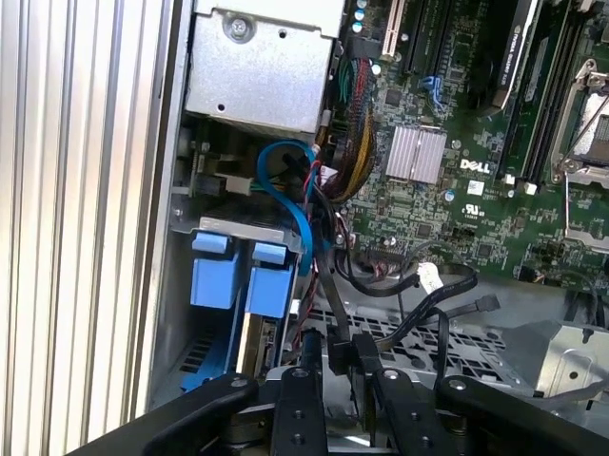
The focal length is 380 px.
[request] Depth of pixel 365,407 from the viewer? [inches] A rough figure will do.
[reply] 5
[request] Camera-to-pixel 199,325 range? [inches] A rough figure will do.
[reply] 12
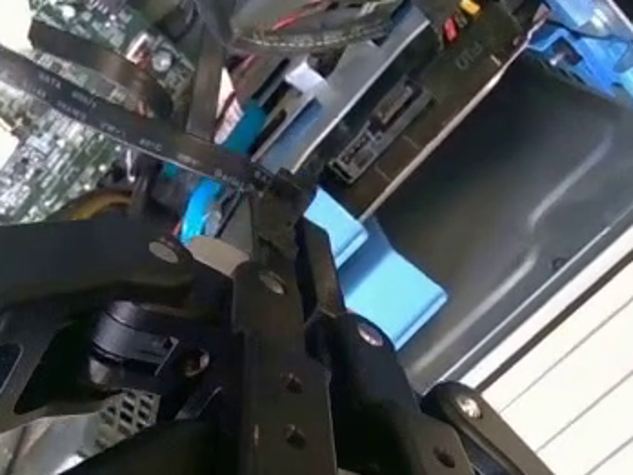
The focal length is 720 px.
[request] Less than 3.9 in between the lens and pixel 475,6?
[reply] No.
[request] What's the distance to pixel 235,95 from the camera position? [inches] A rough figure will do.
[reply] 10
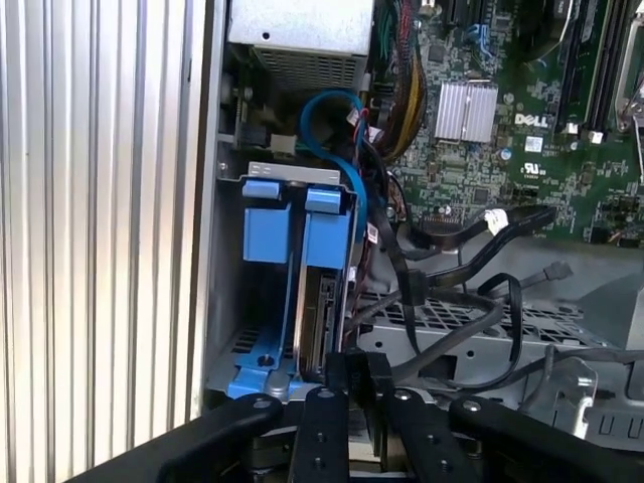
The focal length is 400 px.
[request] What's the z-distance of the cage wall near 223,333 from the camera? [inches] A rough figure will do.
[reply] 10
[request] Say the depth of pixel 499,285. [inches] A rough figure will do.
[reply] 13
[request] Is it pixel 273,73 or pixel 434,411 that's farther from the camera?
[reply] pixel 273,73
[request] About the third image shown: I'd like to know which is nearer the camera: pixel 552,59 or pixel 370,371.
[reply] pixel 370,371
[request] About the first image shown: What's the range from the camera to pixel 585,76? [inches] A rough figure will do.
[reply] 12
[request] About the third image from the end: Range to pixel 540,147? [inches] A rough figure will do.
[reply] 12
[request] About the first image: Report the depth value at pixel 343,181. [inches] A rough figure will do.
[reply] 10
